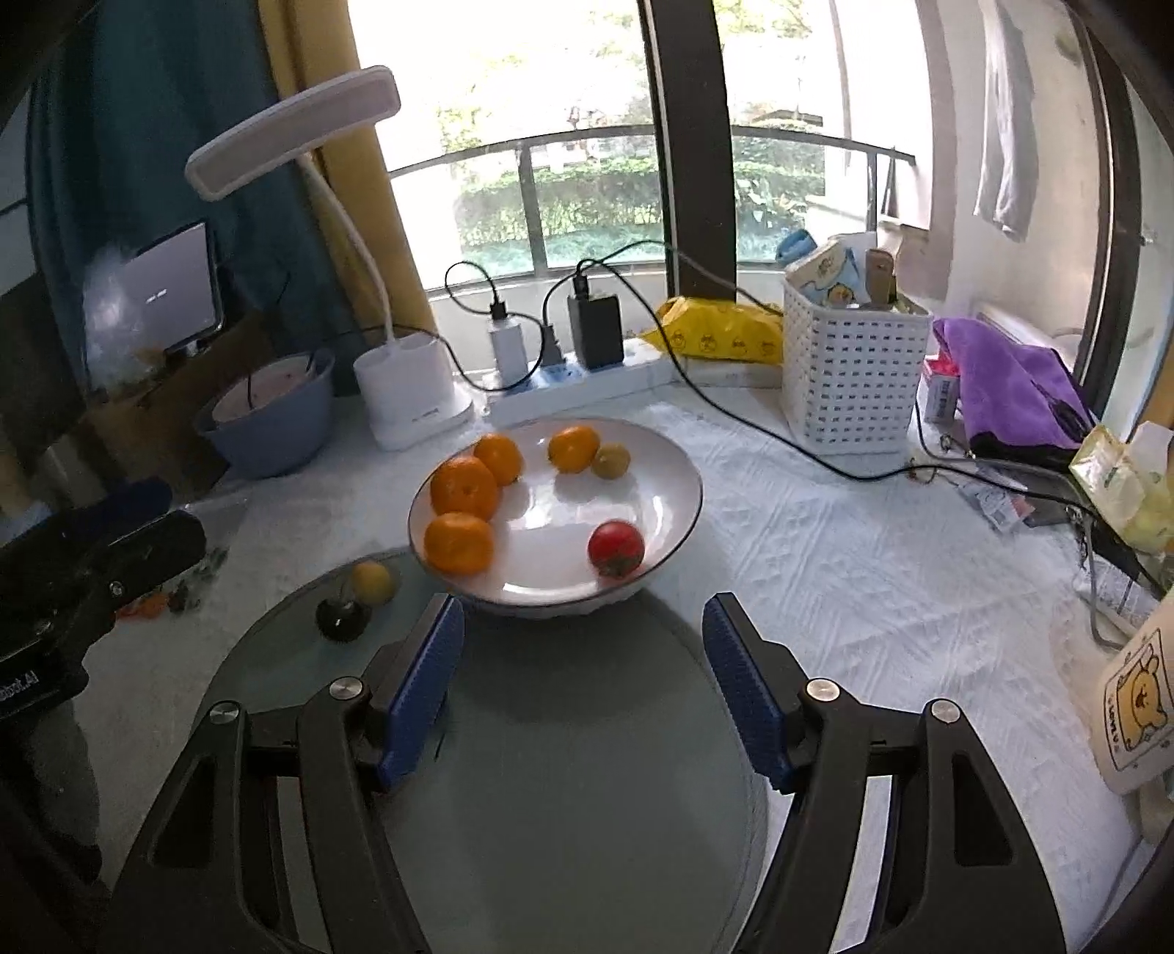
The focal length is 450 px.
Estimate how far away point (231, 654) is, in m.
0.217
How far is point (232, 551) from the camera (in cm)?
29.7
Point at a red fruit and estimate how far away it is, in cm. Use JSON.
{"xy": [615, 547], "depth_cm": 22.5}
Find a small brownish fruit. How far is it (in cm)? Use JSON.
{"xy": [611, 461], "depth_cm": 30.3}
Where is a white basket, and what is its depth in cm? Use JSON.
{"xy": [852, 375], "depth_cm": 26.3}
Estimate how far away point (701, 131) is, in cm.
35.5
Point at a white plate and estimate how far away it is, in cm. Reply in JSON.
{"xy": [661, 478], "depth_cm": 29.0}
